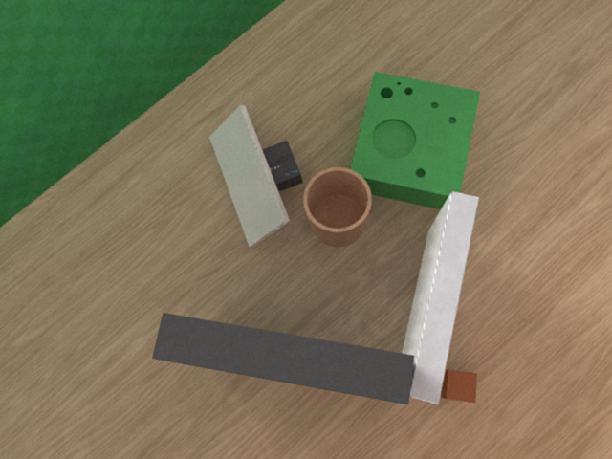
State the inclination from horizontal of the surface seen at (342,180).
89°.
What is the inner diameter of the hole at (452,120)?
0.01 m.
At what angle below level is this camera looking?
74°.
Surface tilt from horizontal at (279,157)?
0°.
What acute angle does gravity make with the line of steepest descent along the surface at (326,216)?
90°.
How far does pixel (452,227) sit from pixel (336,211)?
0.19 m.
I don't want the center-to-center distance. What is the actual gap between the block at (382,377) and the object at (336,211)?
0.12 m.
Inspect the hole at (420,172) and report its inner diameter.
0.01 m.
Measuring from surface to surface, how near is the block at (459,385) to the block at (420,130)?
0.19 m.
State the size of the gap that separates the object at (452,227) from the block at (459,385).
0.02 m.
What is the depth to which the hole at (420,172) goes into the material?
0.01 m.
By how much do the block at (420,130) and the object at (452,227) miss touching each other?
0.03 m.
